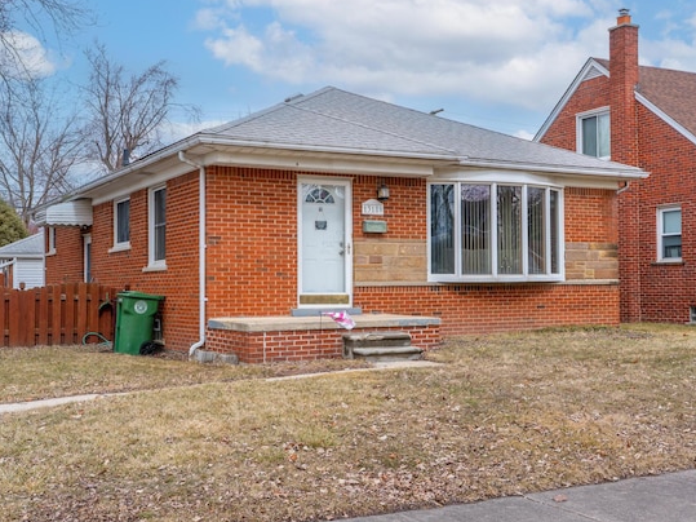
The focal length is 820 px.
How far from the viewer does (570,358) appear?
35.3ft

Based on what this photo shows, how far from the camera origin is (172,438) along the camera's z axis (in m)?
6.42

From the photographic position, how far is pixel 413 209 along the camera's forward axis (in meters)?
13.7

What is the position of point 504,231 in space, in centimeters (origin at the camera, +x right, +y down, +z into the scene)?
(275, -51, 1432)

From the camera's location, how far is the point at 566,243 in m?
15.1

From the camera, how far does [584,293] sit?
1534cm

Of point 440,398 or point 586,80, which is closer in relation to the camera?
point 440,398

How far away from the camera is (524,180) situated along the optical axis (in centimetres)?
1441

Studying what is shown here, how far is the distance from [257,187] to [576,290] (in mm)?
6545

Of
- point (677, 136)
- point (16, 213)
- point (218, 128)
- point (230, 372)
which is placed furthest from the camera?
point (16, 213)

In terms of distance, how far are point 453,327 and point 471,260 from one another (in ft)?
3.97

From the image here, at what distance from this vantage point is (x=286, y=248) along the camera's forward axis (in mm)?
12604

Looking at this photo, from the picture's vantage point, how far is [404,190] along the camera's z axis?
13.7 meters

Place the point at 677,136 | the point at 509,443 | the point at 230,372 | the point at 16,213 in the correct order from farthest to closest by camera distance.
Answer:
the point at 16,213 > the point at 677,136 > the point at 230,372 > the point at 509,443

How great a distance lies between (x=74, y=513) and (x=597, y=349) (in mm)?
8551

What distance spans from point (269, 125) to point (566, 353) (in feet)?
18.3

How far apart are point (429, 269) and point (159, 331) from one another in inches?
185

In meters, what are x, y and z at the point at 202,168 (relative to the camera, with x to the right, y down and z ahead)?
(-2.16, -1.37, 12.18)

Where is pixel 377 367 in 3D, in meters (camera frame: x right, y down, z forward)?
(0.36, 1.30, 9.94)

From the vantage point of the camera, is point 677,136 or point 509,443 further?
point 677,136

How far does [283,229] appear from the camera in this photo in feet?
41.3

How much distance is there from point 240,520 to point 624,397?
4.72 metres

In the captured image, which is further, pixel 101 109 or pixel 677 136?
pixel 101 109
